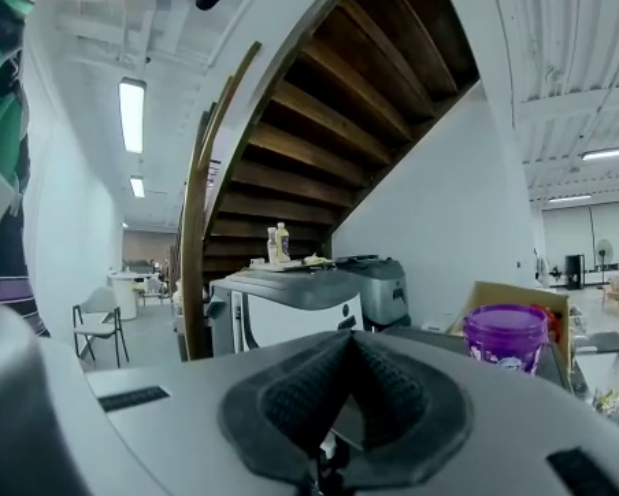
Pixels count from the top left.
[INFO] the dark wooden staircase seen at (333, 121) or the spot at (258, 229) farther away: the spot at (258, 229)
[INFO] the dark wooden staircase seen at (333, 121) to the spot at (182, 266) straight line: 1.54 m
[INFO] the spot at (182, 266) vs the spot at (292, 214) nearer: the spot at (182, 266)
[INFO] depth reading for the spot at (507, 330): 0.25 m
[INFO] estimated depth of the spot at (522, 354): 0.23 m
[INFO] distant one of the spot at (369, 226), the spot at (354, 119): the spot at (369, 226)
